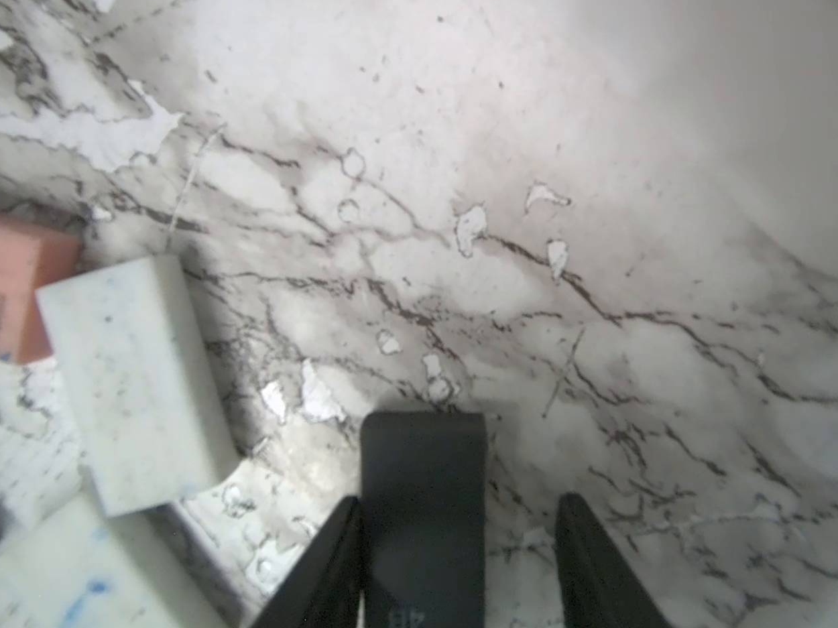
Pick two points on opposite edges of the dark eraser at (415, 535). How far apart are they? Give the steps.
Physical span ≈ 2.3 cm
Edges: (363, 535), (483, 535)
Span in the image = 483 − 363 = 120 px
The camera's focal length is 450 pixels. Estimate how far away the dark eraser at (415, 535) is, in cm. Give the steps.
Distance from the camera = focal length × physical span ÷ span in the image = 450 × 2.3 ÷ 120 = 8.6 cm
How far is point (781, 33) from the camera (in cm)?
8.9
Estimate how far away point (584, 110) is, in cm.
9.1
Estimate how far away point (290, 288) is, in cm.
9.5
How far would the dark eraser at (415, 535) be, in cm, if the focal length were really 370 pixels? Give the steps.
Distance from the camera = focal length × physical span ÷ span in the image = 370 × 2.3 ÷ 120 = 7.1 cm
